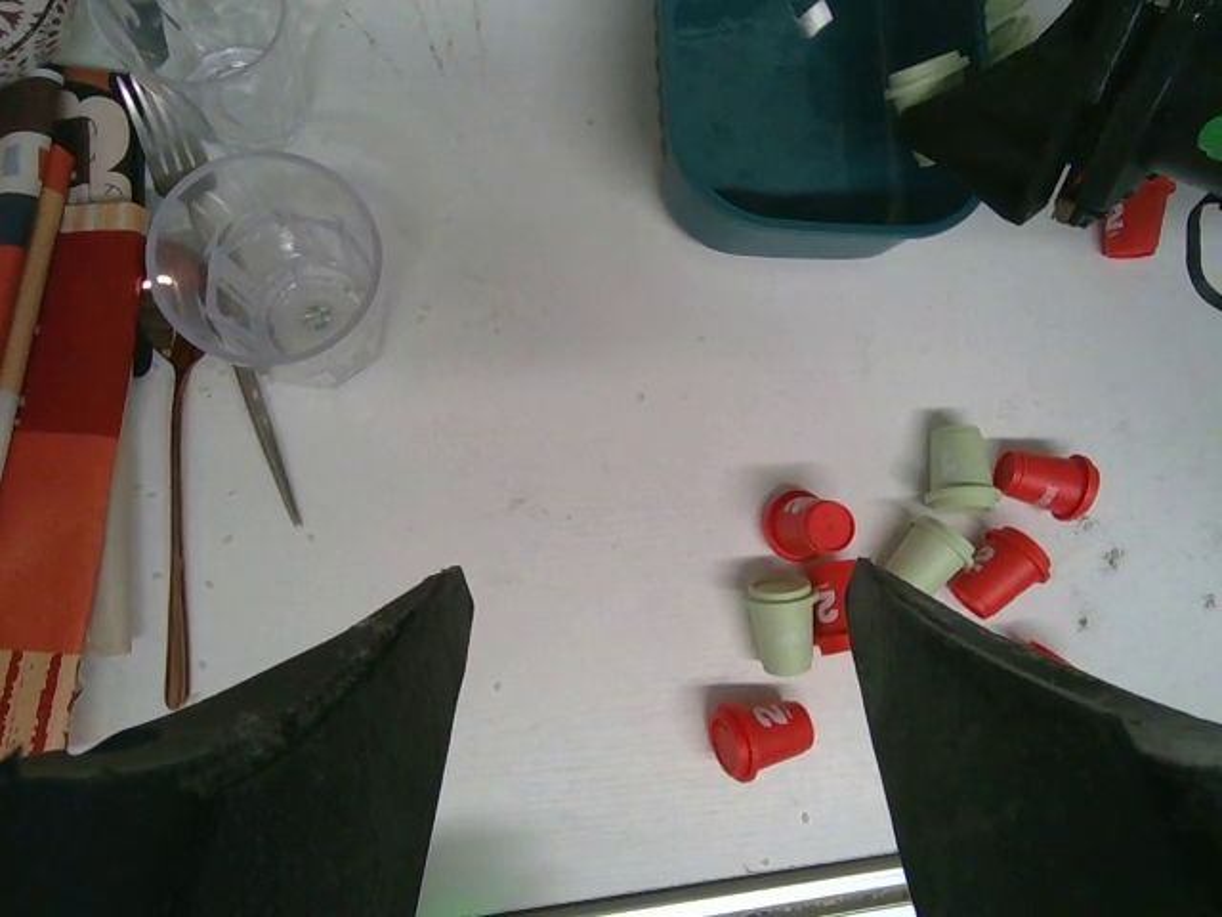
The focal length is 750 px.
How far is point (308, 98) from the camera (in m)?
0.375
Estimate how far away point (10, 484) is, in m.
0.316
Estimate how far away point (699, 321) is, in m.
0.398
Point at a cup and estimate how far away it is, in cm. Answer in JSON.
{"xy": [760, 736], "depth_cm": 34.9}
